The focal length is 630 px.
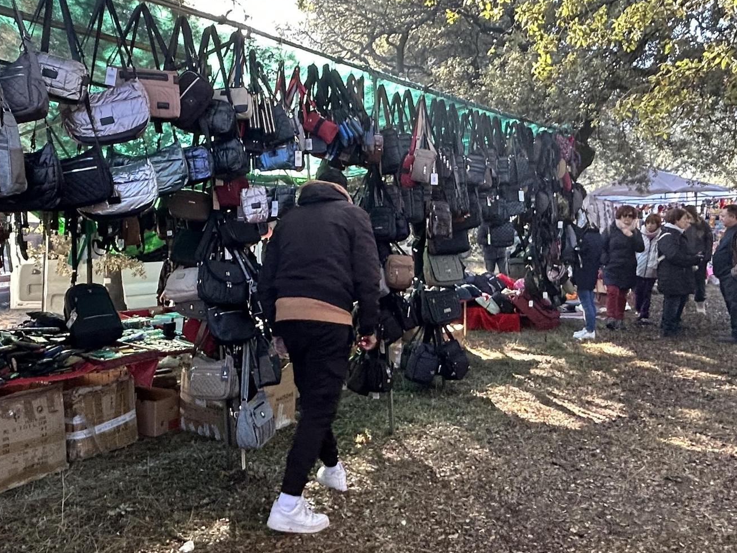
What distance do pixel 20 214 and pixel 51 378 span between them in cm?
161

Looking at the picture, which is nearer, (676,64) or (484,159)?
(484,159)

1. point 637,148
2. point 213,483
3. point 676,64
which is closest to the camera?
point 213,483

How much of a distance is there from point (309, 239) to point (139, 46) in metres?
2.21

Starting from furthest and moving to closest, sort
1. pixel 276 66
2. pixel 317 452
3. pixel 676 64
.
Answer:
pixel 676 64 → pixel 276 66 → pixel 317 452

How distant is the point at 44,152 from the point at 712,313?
39.1ft

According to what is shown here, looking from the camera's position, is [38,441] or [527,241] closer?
[38,441]

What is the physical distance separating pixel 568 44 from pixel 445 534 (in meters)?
9.00

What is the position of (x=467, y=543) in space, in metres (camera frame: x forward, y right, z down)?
(3.40, 0.51, 1.41)

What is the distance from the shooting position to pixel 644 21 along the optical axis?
26.7 ft

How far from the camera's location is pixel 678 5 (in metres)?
8.41

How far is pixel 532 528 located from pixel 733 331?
6.97 metres

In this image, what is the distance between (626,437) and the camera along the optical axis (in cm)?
523

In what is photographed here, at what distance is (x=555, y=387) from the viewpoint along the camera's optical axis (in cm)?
680

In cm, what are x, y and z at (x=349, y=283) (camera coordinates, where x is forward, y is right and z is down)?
(346, -12, 4)

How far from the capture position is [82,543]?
10.6 feet

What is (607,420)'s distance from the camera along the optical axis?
18.7ft

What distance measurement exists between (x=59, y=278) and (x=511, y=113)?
9070 millimetres

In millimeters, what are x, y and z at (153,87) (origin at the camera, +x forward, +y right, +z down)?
(3596, -1287, -1127)

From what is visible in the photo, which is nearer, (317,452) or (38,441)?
(317,452)

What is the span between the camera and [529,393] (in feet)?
21.3

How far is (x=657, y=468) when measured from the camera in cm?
455

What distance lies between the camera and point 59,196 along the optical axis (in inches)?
130
